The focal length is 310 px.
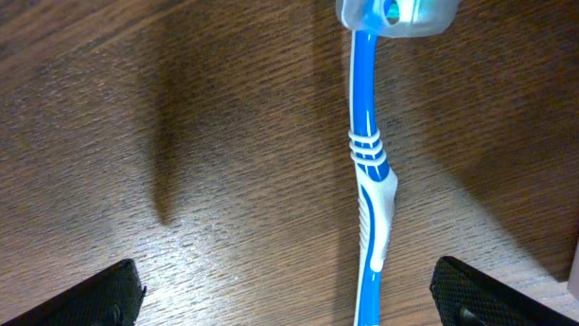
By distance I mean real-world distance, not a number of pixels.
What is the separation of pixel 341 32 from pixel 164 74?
0.05 meters

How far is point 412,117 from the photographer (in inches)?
3.50

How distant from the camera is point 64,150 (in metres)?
0.09

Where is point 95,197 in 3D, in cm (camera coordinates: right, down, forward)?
(-6.3, 1.1, 10.0)

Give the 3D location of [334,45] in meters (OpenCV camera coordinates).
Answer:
(0.012, -0.030, 0.079)

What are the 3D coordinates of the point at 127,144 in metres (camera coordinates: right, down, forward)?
(-0.048, -0.005, 0.091)

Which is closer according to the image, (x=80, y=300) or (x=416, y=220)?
(x=80, y=300)

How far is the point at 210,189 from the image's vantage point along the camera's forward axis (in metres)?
0.10

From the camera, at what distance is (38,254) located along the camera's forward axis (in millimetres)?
110

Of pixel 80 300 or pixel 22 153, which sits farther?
pixel 22 153

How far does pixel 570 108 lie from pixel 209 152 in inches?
4.22

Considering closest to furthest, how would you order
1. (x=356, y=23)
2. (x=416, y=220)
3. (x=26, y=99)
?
(x=356, y=23) → (x=26, y=99) → (x=416, y=220)

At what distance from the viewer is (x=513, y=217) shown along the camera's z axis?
10.8cm

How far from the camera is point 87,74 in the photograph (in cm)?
8.1

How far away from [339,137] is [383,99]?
0.054 feet

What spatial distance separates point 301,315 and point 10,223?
11.2cm

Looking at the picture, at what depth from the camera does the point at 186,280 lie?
118mm

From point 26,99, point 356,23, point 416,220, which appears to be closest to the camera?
point 356,23

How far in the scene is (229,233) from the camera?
0.11m

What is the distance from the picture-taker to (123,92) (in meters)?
0.08

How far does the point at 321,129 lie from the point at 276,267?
5.7cm

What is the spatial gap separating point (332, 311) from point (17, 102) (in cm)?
13.1

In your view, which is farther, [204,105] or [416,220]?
[416,220]
